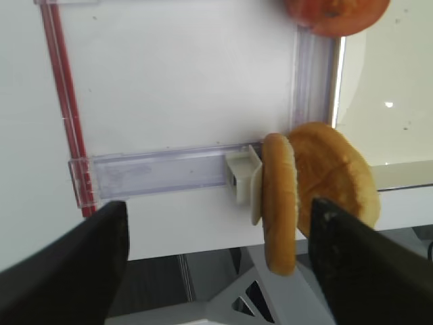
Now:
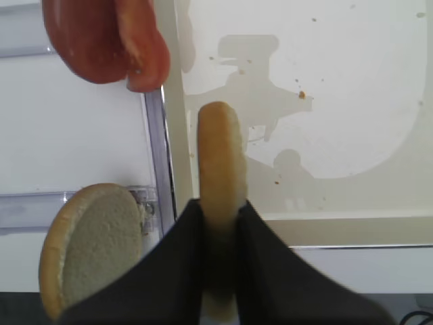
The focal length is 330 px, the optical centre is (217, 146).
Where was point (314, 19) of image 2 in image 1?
out of view
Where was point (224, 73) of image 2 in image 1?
[380, 22]
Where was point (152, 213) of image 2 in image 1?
hidden
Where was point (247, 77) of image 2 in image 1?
[399, 26]
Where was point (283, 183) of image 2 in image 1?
[410, 129]
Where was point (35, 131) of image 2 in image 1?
[176, 83]
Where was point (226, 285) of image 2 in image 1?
moved
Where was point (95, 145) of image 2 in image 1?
[239, 97]
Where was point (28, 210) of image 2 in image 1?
[154, 170]
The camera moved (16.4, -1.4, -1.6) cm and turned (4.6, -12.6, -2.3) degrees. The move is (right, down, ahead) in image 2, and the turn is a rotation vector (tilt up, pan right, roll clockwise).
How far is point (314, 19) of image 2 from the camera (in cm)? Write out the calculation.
Same point in image 1: out of view, so can't triangulate
Estimated depth ~ 21.5 cm
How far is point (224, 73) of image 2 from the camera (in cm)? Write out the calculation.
Same point in image 1: (380, 22)
Lens distortion: small
With the camera's turn undone = (380, 22) rotated by (-4.6, 12.6, 2.3) degrees = (482, 44)
Parallax in x = 482 - 224 = 258 px
Pixels from centre = 482 - 217 = 265 px
Depth = (focal length * move right - pixels from centre * move ahead) / parallax = (330 * 16.4 - 265 * (-1.6)) / 258 = (5412 - (-424)) / 258 = 5836 / 258 = 22.6 cm
